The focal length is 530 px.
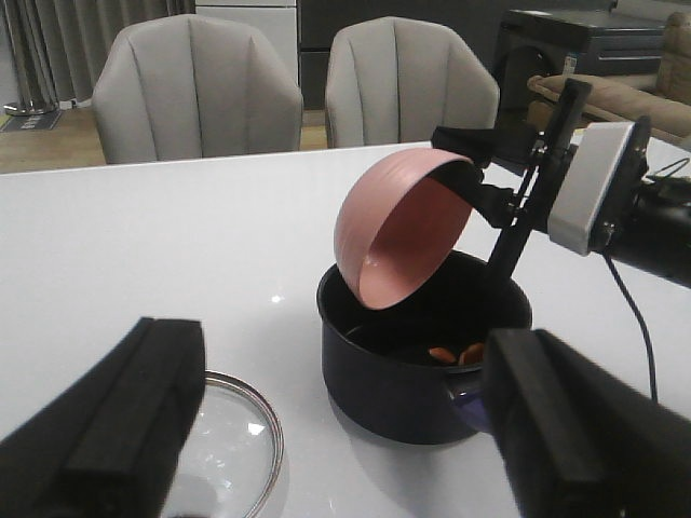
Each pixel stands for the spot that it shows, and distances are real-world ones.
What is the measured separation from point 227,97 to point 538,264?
37.25 inches

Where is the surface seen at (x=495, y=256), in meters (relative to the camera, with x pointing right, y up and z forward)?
(0.106, -0.015, 0.379)

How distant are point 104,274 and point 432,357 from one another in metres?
0.374

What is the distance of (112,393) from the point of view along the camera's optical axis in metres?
0.078

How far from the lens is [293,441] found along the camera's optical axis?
407 mm

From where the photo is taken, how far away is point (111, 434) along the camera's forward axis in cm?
7.1

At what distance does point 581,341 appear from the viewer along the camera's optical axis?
50.9 centimetres

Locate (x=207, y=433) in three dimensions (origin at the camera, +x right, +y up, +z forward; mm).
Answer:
(-107, -153, 412)

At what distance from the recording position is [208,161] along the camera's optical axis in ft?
2.969

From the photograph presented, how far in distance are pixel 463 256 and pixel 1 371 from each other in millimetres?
415

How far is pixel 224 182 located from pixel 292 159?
14.7 centimetres

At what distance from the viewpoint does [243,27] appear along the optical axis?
1.322m

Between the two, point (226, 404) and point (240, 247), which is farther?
point (240, 247)

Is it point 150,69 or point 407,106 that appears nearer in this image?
point 150,69

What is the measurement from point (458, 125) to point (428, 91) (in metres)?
0.124

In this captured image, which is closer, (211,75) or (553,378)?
(553,378)

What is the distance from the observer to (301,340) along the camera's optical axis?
504 mm

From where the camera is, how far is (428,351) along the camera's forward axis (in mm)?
490

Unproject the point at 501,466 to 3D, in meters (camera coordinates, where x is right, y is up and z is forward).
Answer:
(0.113, -0.170, 0.391)

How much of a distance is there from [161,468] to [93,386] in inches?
0.63

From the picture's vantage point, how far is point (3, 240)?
65.4 centimetres

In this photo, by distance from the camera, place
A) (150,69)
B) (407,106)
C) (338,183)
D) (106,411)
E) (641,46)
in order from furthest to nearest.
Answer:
(641,46) → (407,106) → (150,69) → (338,183) → (106,411)

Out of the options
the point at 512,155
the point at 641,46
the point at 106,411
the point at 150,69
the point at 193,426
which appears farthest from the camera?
the point at 641,46
